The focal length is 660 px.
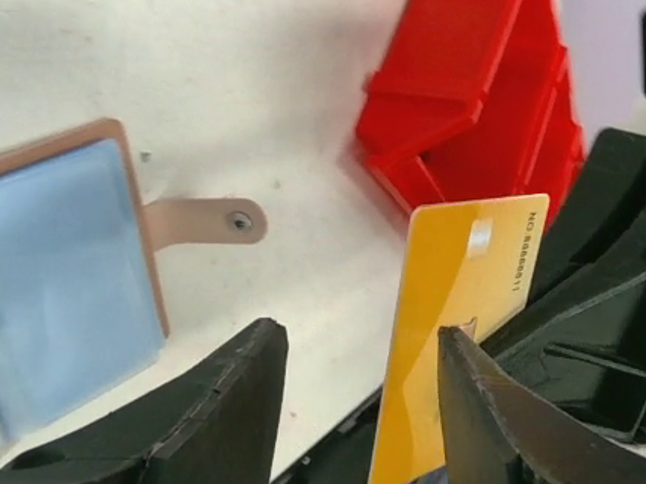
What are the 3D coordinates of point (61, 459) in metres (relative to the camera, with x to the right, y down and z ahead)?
(-0.028, 0.024, 0.073)

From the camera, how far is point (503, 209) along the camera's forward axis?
167 millimetres

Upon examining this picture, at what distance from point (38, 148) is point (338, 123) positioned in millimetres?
198

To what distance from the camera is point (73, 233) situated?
0.810 ft

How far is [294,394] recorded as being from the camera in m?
0.420

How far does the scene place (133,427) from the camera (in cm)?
8.6

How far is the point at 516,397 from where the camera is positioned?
9.5cm

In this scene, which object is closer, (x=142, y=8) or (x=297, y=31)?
(x=142, y=8)

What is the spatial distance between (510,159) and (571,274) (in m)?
0.282

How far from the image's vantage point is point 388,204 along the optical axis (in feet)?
1.570

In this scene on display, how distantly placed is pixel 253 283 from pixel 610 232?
202 millimetres

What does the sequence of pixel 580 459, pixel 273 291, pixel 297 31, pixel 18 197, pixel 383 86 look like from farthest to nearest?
pixel 383 86, pixel 273 291, pixel 297 31, pixel 18 197, pixel 580 459

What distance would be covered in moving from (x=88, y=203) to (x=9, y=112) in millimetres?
40

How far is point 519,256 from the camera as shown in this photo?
0.589 feet

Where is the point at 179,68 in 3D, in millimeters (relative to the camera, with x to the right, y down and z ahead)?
(-61, -74, 289)

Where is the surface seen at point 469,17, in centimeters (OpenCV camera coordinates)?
(9.2, -13.9, 40.3)

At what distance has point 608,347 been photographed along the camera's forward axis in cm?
21.3

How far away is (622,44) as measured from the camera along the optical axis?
708 millimetres

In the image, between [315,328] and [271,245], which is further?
[315,328]

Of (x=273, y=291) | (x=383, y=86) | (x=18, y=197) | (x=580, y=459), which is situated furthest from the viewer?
(x=383, y=86)

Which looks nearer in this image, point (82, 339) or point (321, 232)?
point (82, 339)

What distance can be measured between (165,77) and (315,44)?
0.359 feet

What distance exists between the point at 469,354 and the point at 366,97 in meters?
0.326
